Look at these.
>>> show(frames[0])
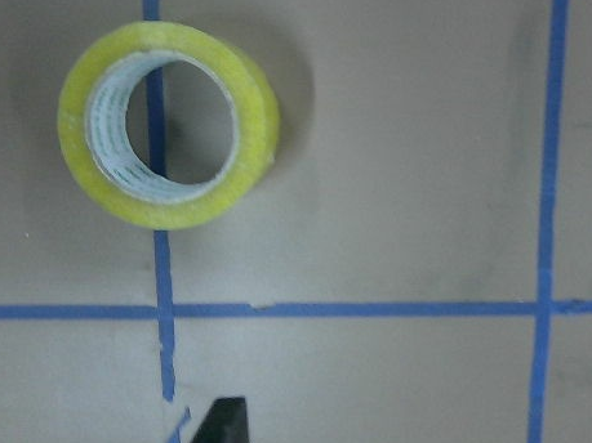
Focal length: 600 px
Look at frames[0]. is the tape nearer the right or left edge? left
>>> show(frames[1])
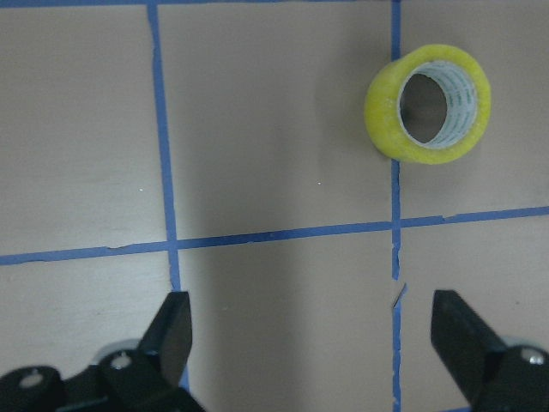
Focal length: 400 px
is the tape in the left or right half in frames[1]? right
